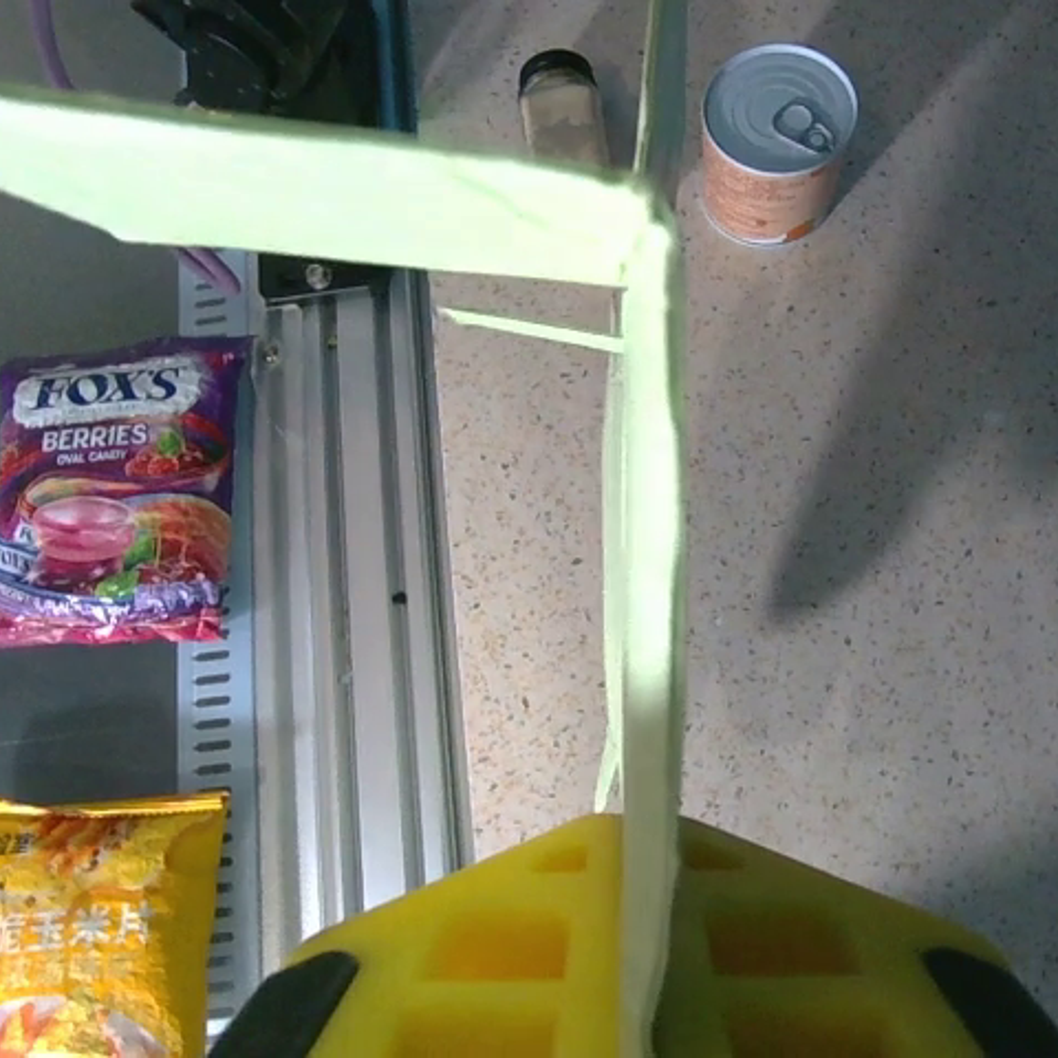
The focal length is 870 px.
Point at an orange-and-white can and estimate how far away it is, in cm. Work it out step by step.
Position in the image: (779, 104)
Edge pixels: (704, 141), (847, 147)
Size in pixels = sqrt((847 - 704)**2 + (147 - 141)**2) = 143 px
Real size ~ 6.8 cm
Depth = focal length * real size / size in pixels = 870 * 6.8 / 143 = 41.4 cm
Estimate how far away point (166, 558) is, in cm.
41.3
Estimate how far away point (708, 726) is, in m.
0.41
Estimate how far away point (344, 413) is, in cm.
46.1
